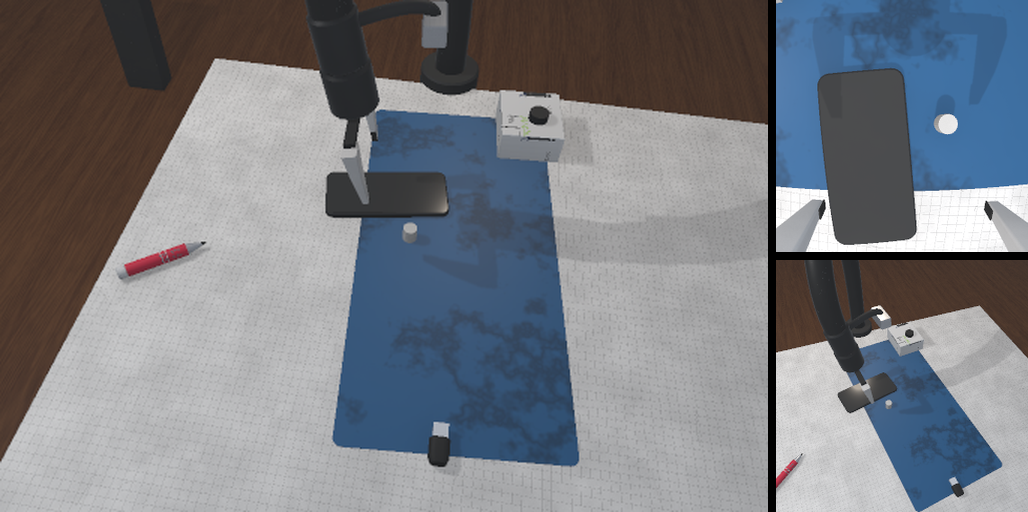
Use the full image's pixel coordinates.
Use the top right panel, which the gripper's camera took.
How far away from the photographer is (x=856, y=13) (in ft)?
0.79

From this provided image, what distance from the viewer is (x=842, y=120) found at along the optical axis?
234 mm

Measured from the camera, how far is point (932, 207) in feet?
0.83

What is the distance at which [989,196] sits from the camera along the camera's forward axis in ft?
0.85

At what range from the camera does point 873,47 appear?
0.24 m

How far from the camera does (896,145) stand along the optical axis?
0.24 metres
